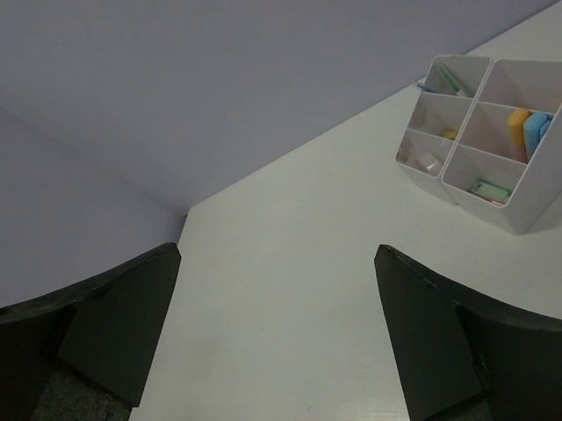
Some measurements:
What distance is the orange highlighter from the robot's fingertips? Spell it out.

thirty-five centimetres

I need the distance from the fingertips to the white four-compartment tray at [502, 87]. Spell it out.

forty-two centimetres

